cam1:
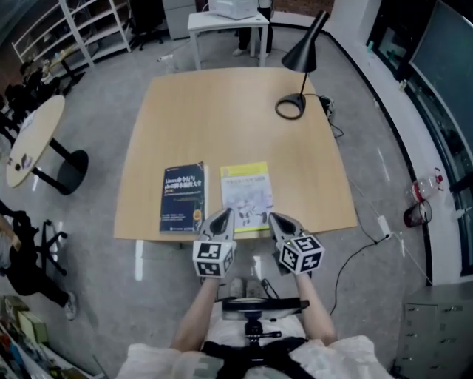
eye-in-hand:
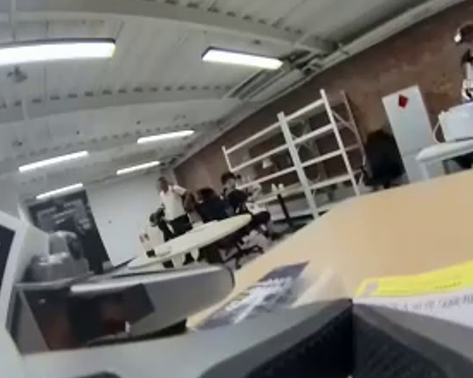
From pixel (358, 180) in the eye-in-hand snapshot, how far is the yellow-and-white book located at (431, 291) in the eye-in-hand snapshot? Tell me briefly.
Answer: 3.91 metres
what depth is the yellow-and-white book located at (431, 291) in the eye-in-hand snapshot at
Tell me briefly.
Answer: Estimated at 0.26 metres.
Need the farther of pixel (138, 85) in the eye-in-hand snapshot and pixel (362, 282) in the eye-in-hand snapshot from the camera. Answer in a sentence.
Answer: My answer is pixel (138, 85) in the eye-in-hand snapshot.
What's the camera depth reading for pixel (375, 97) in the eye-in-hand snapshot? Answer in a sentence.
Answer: I'd estimate 3.51 metres.
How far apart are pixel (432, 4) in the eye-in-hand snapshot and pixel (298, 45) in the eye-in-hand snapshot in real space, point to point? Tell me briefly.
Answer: Approximately 1.96 metres.
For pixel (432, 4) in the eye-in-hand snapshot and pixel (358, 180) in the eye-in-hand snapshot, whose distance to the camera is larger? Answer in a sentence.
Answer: My answer is pixel (358, 180) in the eye-in-hand snapshot.
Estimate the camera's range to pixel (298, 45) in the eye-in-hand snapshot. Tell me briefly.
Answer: Depth: 3.41 metres.
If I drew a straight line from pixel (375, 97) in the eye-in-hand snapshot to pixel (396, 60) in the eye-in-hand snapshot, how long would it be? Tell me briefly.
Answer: ~0.67 metres
